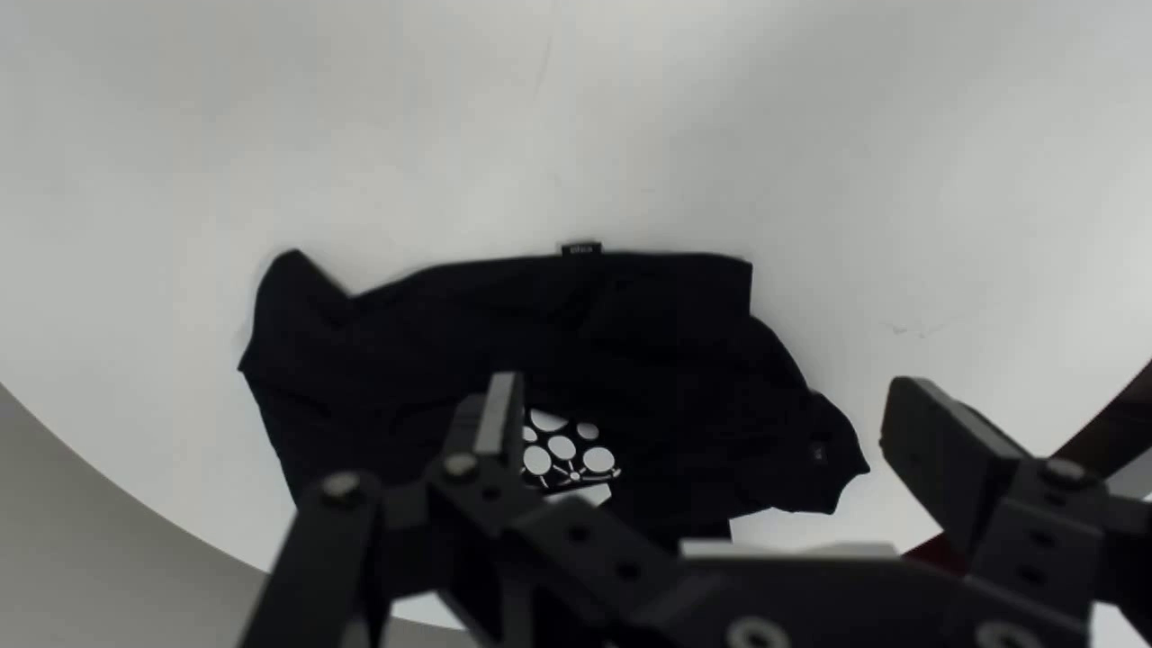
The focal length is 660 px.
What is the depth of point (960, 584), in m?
0.081
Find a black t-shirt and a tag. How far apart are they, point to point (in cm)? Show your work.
Black t-shirt: pixel (650, 361), depth ~ 40.8 cm
Tag: pixel (589, 246), depth ~ 42.0 cm
Difference across the image ~ 8.2 cm
Depth difference = 42.0 - 40.8 = 1.2 cm
Distance = sqrt(difference across the image**2 + depth difference**2) = sqrt(8.2**2 + 1.2**2) = 8.3 cm
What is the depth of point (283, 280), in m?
0.454
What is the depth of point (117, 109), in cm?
44.0
